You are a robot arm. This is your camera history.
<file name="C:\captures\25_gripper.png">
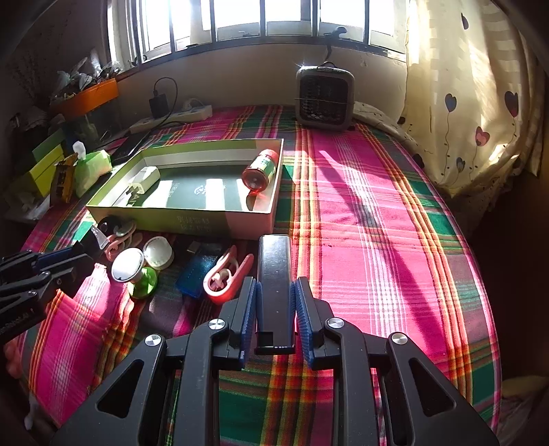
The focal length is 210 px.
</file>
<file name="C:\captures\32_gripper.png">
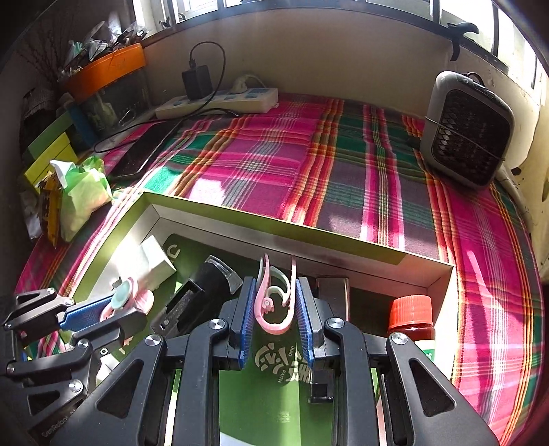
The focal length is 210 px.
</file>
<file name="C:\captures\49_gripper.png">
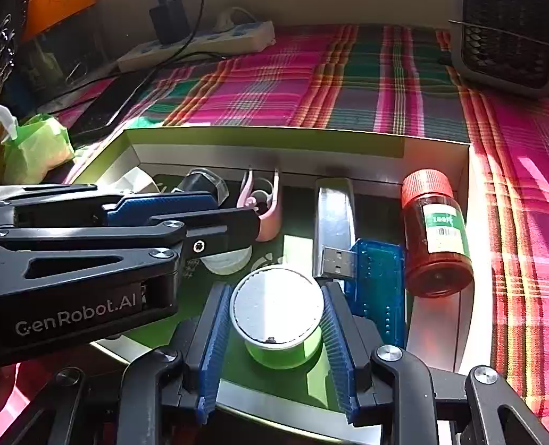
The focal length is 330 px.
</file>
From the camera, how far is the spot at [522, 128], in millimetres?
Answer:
202 millimeters or so.
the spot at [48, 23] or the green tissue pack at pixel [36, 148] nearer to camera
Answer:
The green tissue pack at pixel [36, 148], it seems.
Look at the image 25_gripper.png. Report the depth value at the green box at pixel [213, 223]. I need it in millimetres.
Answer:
Close to 181 millimeters.
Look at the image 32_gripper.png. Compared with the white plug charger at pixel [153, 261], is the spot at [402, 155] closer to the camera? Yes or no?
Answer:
No
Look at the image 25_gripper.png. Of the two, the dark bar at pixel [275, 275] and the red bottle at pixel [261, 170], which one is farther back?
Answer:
The red bottle is deeper.
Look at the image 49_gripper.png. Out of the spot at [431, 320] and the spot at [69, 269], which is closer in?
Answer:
The spot at [69, 269].
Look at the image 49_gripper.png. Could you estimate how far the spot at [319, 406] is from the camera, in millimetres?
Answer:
114 millimeters or so.
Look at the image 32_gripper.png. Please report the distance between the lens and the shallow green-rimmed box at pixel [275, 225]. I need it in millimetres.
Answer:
Somewhere near 127 millimeters.
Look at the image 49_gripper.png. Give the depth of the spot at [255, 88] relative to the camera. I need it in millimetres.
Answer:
Roughly 303 millimeters.
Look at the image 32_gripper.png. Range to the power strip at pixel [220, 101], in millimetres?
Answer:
Roughly 306 millimeters.
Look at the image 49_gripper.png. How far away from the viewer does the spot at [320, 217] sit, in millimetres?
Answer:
Around 164 millimeters.
